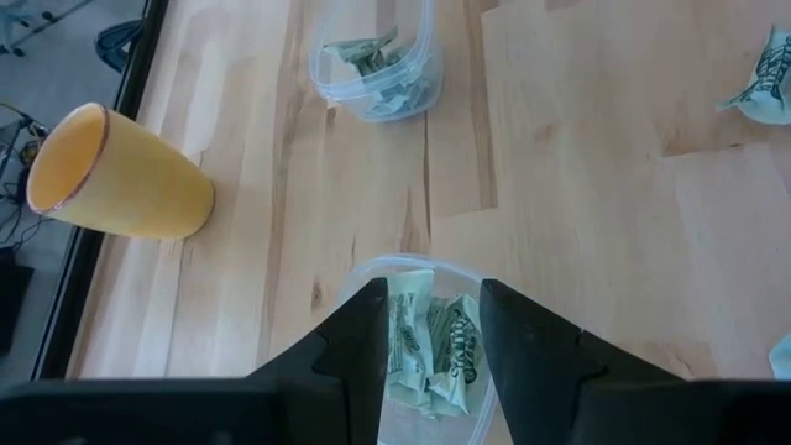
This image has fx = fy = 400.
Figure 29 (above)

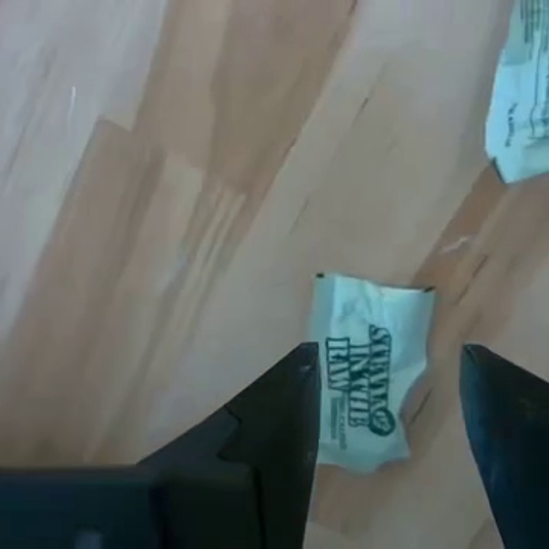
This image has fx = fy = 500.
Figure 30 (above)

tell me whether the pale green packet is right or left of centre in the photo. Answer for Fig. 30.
right

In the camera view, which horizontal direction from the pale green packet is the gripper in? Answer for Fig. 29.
left

